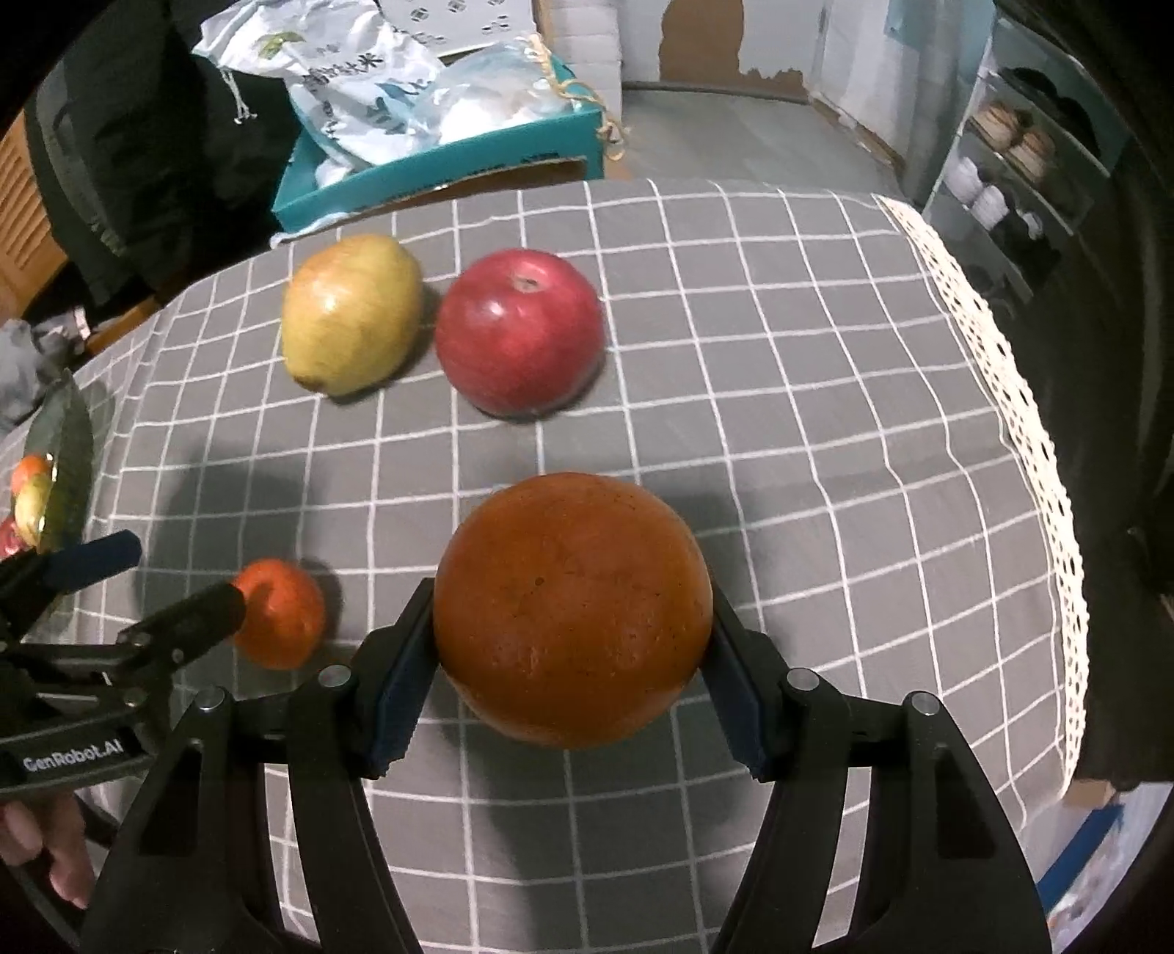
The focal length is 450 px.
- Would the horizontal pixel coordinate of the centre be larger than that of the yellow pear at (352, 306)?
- yes
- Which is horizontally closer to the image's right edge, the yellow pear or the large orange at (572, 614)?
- the large orange
